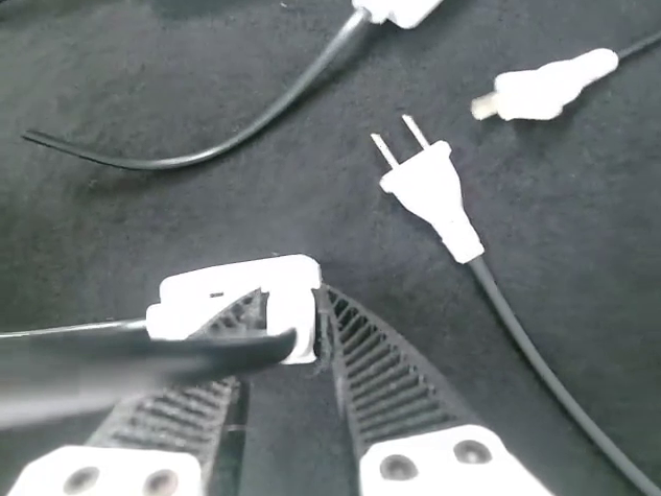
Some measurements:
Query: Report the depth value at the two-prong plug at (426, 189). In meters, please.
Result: Approximately 0.17 meters.
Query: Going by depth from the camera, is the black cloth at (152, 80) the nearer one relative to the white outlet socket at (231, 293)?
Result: Nope.
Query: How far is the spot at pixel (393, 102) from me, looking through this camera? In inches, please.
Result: Approximately 7 inches.
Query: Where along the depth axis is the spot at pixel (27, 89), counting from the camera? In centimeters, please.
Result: Approximately 19 centimeters.
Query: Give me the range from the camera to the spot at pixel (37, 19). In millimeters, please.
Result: Approximately 195 millimeters.
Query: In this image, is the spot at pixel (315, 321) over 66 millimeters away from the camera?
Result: Yep.
